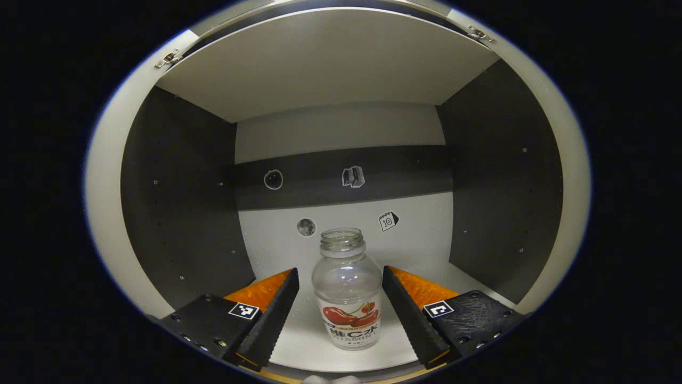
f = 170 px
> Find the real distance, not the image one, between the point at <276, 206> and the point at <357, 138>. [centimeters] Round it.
Looks like 22 cm.
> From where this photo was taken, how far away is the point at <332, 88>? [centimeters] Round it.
I'd say 25 cm.
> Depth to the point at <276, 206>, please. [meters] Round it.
Around 0.32 m.
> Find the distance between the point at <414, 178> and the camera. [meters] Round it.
It's 0.33 m away.
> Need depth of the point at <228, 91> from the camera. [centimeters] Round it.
It's 18 cm away.
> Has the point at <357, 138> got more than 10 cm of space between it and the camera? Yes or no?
Yes.
